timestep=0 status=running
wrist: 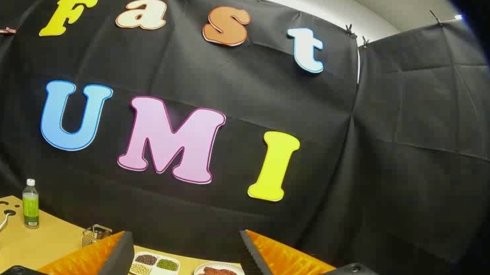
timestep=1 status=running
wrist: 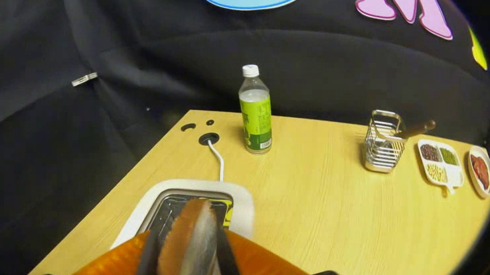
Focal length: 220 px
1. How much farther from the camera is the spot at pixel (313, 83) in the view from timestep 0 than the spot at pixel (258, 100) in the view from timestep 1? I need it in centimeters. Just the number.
45.2
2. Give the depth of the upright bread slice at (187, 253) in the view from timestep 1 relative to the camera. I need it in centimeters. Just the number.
9.8
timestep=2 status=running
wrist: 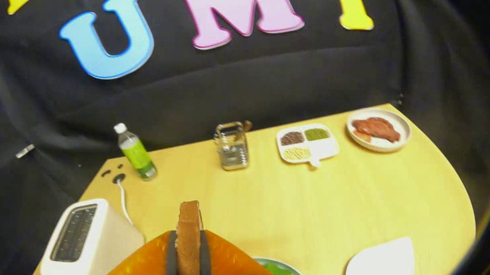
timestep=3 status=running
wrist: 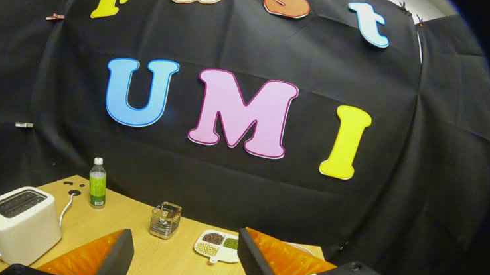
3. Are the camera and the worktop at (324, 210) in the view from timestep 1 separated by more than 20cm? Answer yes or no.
Yes.
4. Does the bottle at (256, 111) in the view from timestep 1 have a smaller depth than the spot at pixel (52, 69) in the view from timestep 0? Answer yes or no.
Yes.
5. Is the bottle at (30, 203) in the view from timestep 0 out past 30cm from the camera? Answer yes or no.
Yes.
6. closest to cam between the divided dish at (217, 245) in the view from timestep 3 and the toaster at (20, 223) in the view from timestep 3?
toaster
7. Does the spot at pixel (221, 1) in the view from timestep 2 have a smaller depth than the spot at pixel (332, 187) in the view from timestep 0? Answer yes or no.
Yes.
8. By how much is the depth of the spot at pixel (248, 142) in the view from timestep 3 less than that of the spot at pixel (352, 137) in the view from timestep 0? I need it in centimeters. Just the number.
14.8
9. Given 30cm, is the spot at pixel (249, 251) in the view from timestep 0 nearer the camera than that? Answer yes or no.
Yes.
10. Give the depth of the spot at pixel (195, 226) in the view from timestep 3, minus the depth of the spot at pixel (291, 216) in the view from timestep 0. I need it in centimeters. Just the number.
-13.0
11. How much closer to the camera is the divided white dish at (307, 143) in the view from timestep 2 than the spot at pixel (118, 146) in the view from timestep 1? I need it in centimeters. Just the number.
15.6
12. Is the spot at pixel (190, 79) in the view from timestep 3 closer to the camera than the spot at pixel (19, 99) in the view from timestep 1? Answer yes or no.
No.
